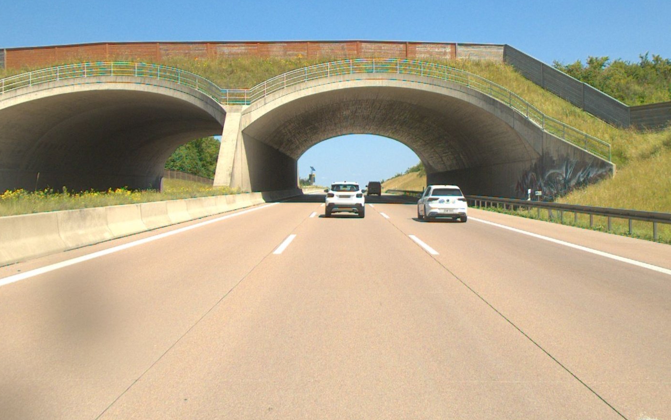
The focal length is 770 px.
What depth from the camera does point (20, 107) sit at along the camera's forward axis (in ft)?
189

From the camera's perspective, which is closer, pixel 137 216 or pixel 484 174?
pixel 137 216

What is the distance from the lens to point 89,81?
58638 millimetres

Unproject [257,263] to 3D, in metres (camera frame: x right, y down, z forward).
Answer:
(-1.49, 0.97, 14.90)

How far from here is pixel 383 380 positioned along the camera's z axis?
6153 millimetres

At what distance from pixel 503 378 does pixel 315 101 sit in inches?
2210

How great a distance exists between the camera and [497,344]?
750 cm

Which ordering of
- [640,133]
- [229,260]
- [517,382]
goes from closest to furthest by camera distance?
[517,382] < [229,260] < [640,133]

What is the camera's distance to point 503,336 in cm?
797

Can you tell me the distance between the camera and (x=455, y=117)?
65.5 metres

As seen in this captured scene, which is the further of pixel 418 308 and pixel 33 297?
pixel 33 297

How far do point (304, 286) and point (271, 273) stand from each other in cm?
172

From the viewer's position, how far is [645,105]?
167 feet

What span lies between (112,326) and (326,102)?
57.3 meters

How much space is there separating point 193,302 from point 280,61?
52.4 meters

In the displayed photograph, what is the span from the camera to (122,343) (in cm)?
754

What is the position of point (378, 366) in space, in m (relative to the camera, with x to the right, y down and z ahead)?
(0.37, 1.26, 6.59)

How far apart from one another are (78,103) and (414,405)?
6223 cm

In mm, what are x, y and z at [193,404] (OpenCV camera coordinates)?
(-981, 1281, 5452)

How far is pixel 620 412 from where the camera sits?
5.34 meters

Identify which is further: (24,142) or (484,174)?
(484,174)

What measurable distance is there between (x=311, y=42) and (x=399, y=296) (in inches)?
2103

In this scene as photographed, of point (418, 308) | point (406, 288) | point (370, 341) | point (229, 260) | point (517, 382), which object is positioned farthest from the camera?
point (229, 260)
